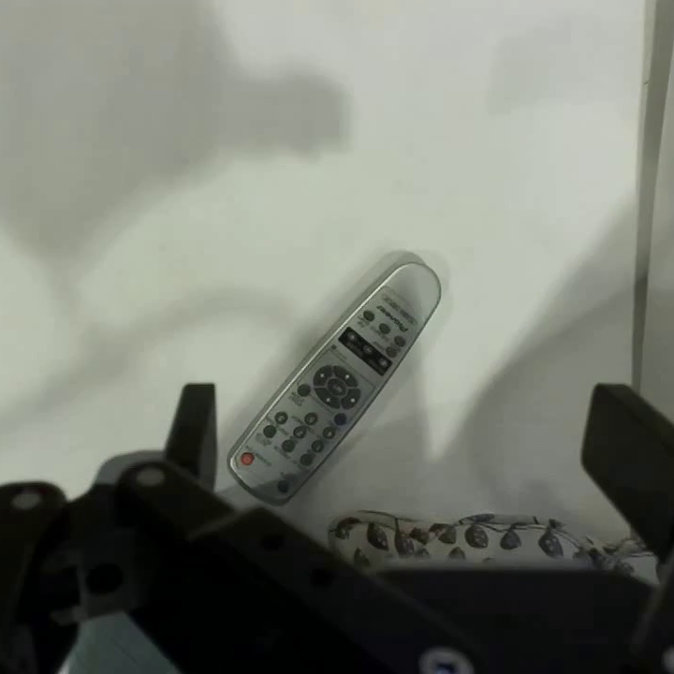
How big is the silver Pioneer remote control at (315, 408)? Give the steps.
Real span ≈ 16.9 cm
Opposite edges: (246, 492), (431, 270)
Span in the image = √((431 - 246)² + (492 - 270)²) = 289 px
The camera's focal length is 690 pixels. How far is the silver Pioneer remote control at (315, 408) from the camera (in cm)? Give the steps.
Distance from the camera = focal length × real span / span in the image = 690 × 16.9 / 289 = 40.3 cm
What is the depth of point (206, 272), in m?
0.400
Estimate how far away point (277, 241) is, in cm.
40.3
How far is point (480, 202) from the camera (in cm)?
41.6
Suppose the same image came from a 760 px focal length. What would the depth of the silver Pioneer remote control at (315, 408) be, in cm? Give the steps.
Distance from the camera = focal length × real span / span in the image = 760 × 16.9 / 289 = 44.4 cm
